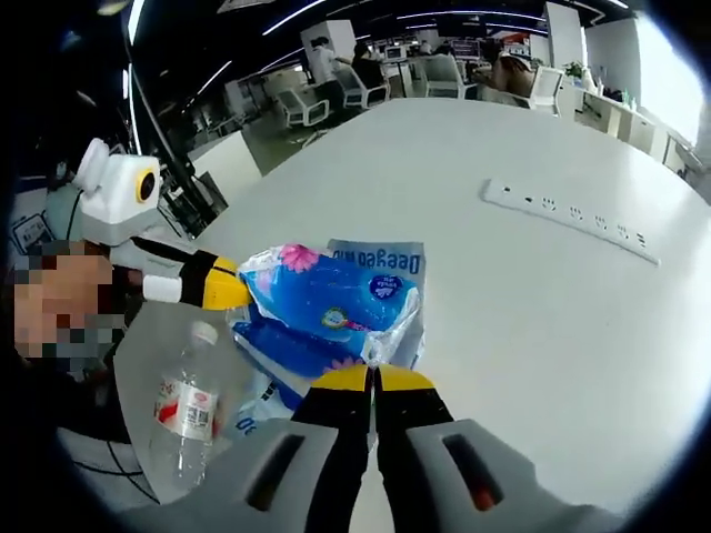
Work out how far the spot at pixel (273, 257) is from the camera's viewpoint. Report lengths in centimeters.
19.0 centimetres
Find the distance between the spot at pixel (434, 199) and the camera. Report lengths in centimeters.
28.1 centimetres
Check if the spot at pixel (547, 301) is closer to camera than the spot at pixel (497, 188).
yes
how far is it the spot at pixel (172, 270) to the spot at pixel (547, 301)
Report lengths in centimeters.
29.7 centimetres
